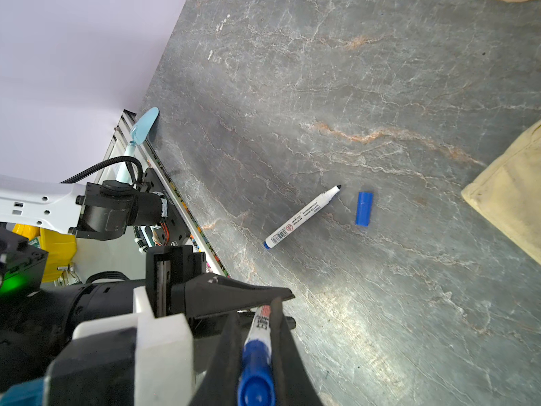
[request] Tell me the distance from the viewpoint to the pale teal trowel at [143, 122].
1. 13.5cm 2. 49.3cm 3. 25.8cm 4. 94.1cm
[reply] 2.
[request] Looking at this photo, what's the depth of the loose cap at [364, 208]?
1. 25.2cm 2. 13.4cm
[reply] 1.
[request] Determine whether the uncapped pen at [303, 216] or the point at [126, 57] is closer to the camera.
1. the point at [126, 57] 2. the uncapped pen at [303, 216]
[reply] 2.
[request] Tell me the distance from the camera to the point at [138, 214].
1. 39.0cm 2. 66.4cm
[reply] 1.
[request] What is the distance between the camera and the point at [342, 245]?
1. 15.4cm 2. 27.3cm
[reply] 2.
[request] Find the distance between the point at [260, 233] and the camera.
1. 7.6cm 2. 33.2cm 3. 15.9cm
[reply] 2.
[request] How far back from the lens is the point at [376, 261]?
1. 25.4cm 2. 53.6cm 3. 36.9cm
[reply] 1.
